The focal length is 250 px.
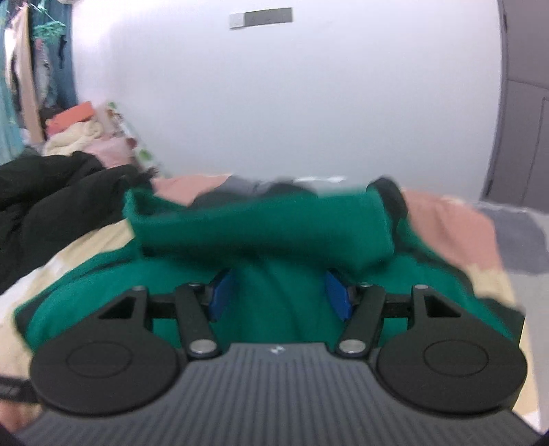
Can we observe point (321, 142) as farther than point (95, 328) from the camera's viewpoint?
Yes

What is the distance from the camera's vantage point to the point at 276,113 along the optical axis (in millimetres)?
1392

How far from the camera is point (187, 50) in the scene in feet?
4.01

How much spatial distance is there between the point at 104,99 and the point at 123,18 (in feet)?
2.04

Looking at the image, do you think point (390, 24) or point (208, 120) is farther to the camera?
point (208, 120)

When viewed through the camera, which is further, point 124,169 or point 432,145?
point 432,145

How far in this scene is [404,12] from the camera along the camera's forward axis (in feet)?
3.17

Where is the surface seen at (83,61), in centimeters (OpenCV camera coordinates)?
(-147.7, -112.9, 124.5)

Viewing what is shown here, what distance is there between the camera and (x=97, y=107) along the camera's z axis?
138.0cm

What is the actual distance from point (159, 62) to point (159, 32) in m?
0.21

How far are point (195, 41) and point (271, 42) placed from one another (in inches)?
17.81

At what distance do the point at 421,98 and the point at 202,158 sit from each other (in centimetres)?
141.6

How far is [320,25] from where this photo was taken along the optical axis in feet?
3.57

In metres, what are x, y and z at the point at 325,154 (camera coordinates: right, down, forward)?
(0.281, -0.330, 1.473)

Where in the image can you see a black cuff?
[391, 195]

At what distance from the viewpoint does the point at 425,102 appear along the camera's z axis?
1217 millimetres

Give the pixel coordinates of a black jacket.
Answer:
(45, 205)

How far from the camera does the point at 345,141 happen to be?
1.42 meters

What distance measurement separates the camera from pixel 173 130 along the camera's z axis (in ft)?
4.97
